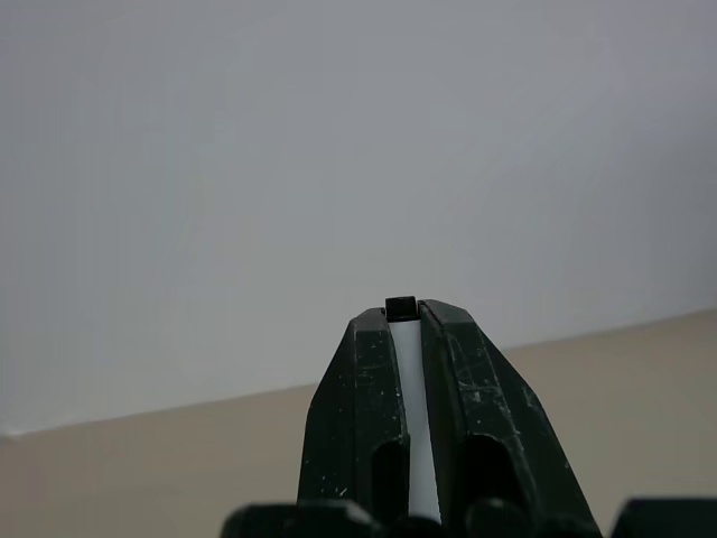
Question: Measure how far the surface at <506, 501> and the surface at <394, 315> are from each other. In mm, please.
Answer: 43 millimetres

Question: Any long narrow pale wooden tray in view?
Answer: nope

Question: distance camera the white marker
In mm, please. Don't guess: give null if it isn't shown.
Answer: 89 millimetres

